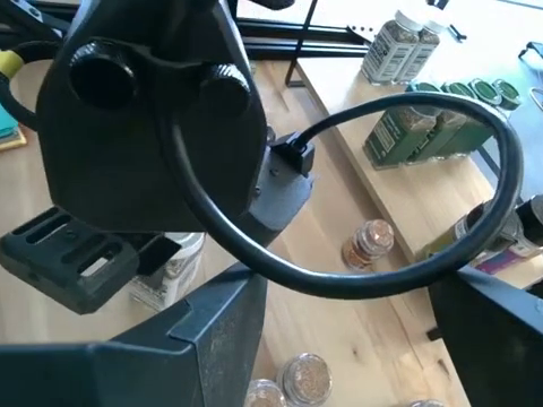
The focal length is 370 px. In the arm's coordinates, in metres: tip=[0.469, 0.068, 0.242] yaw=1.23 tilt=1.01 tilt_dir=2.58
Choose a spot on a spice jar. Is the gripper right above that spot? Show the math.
Spice jar: pixel (369, 244)
Where the gripper would land: (228, 390)
Error right in the image: about 0.118 m
Error up in the image: about 0.134 m
Image right, in the arm's axes = (cos(yaw), sin(yaw)) = (cos(1.23), sin(1.23)) = (0.334, 0.942)
Image up, in the arm's axes = (-sin(yaw), cos(yaw)) = (-0.942, 0.334)
Move = error right * image right + error up * image up = 0.118 * (0.334, 0.942) + 0.134 * (-0.942, 0.334) = (-0.087, 0.156) m
Goal = tip + move = (0.469, 0.068) + (-0.087, 0.156) = (0.382, 0.224) m
Distance to move = sqrt((-0.087)^2 + 0.156^2) = 0.179 m
Lined up (within 0.02 m)? 0.179 >= 0.02, so no
